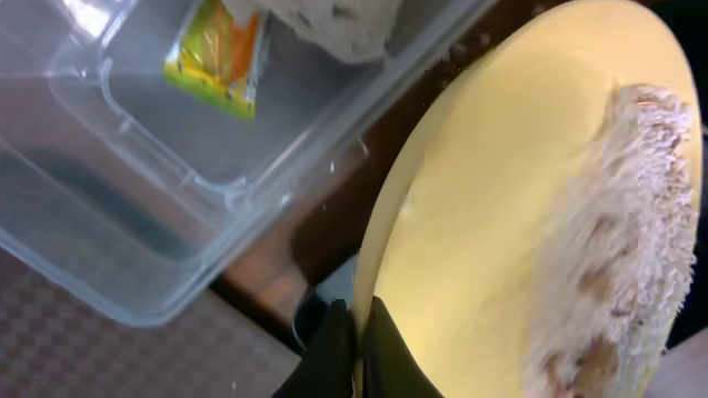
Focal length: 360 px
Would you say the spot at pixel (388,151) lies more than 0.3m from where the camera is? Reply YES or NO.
NO

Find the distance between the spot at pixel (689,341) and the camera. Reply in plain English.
It's about 0.269m away.

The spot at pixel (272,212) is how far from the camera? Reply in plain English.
Its depth is about 0.233m.

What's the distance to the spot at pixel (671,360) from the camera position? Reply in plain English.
Looks like 0.274m.

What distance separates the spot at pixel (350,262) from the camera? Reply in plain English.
0.243m, roughly.

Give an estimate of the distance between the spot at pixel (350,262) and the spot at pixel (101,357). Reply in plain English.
My estimate is 0.208m.

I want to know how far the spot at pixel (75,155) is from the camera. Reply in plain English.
Its depth is about 0.221m.

